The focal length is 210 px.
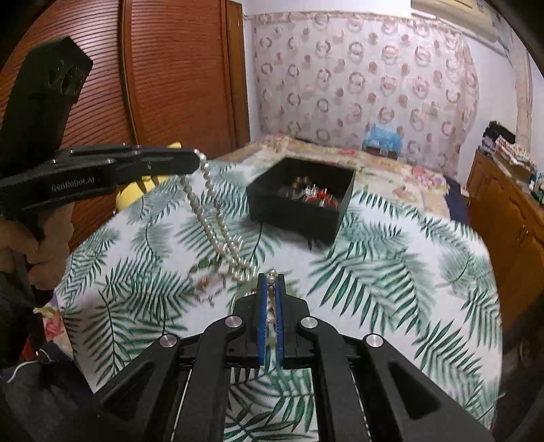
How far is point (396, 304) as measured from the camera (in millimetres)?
189

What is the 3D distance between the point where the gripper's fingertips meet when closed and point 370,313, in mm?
128

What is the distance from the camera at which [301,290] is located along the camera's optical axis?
0.713 ft

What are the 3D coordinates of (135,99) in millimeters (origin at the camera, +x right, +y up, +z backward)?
(-625, 601, -678)

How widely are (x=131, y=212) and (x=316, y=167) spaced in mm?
370

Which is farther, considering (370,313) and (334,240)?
(334,240)

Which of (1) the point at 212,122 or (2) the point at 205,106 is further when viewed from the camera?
(1) the point at 212,122

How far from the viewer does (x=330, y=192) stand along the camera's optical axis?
34.7 cm

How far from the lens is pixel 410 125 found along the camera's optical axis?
4.777 feet

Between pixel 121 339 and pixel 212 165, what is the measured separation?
0.437 m

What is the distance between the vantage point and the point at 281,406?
12.7 centimetres

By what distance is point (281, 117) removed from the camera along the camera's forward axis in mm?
2089

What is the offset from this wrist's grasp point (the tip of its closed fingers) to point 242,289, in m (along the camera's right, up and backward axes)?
(-0.032, -0.029, -0.094)

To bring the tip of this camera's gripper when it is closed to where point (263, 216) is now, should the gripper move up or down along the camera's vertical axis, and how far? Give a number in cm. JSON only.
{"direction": "up", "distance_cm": 5.6}

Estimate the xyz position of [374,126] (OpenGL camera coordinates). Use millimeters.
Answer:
(1008, 998, -1674)

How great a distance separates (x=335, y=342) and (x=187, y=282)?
20.8cm

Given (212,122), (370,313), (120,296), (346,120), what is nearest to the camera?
(370,313)

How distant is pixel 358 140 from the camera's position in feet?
6.045

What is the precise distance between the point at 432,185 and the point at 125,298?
4.714ft

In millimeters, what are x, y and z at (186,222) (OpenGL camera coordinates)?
(-138, 11, -322)

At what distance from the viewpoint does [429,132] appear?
1369 millimetres

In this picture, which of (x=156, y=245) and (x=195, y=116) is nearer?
(x=156, y=245)

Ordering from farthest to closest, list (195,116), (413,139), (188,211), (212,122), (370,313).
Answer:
1. (413,139)
2. (212,122)
3. (195,116)
4. (188,211)
5. (370,313)

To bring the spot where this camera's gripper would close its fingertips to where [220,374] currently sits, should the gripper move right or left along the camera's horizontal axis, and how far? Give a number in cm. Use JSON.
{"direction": "left", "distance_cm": 1.7}

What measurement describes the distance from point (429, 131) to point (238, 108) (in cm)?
171.0

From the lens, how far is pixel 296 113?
1979mm

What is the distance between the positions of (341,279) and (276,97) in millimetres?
2303
